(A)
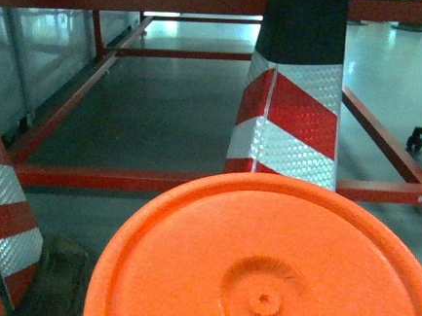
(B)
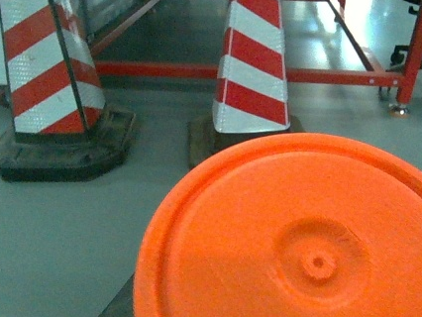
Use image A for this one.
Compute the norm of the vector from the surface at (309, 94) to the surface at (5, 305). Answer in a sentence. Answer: Measured in 3D, the distance from the surface at (309, 94) to the surface at (5, 305) is 57.4 centimetres.
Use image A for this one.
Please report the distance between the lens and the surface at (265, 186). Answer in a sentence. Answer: Looking through the camera, the surface at (265, 186) is about 6.9 centimetres away.
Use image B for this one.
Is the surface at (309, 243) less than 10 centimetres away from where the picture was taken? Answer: yep
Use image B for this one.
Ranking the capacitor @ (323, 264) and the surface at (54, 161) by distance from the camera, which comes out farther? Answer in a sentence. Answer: Of the two, the capacitor @ (323, 264) and the surface at (54, 161), the farther is the surface at (54, 161).
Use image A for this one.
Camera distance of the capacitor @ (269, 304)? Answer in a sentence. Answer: The camera sees the capacitor @ (269, 304) at a depth of 6.2 centimetres.
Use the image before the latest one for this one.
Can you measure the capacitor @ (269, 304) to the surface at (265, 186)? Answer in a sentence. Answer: Measured point to point, the capacitor @ (269, 304) and the surface at (265, 186) are 2.0 centimetres apart.
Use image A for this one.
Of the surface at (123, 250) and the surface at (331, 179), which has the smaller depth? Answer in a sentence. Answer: Of the surface at (123, 250) and the surface at (331, 179), the lower depth value goes to the surface at (123, 250).
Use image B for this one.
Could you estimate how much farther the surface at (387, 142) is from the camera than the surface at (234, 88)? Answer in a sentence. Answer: Seen from the camera, the surface at (387, 142) lies further off than the surface at (234, 88) by about 19.5 centimetres.
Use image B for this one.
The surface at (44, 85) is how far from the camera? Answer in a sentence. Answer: The surface at (44, 85) appears at a camera distance of 103.5 centimetres.
